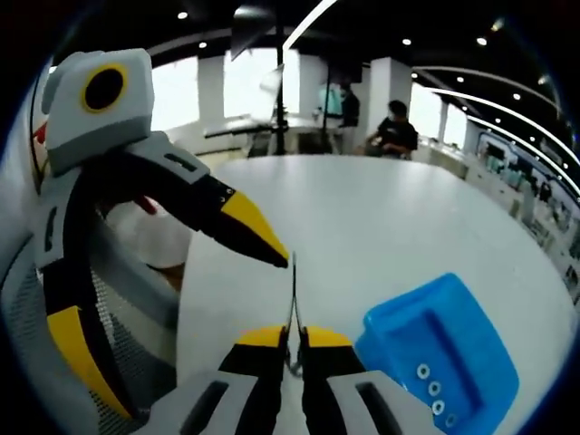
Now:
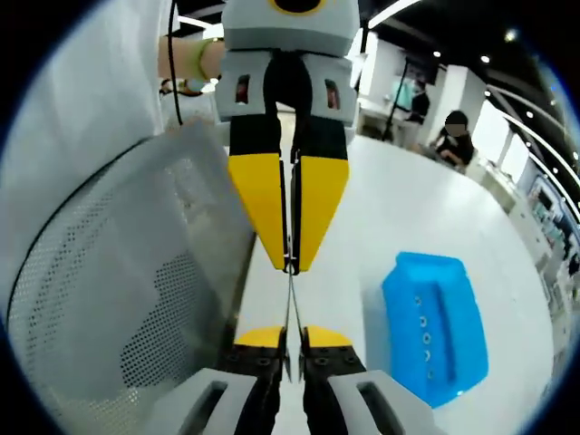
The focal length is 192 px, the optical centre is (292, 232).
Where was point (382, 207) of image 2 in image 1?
[332, 234]
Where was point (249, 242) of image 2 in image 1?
[171, 335]
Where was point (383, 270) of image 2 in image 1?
[352, 326]
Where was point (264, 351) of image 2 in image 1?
on the gripper
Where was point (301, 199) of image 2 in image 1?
moved
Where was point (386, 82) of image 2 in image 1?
[313, 95]
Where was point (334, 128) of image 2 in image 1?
moved
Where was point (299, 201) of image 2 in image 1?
moved
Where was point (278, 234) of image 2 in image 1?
moved
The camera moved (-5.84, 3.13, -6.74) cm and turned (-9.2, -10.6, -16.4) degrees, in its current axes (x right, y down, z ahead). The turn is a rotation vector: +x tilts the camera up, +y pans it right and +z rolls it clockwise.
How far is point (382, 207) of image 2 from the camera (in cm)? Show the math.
In image 1: (332, 234)
Lens distortion: too large to triangulate
Estimated depth ≈ 33.2 cm
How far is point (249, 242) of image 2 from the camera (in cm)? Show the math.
In image 1: (171, 335)
Lens distortion: too large to triangulate
Estimated depth ≈ 25.2 cm
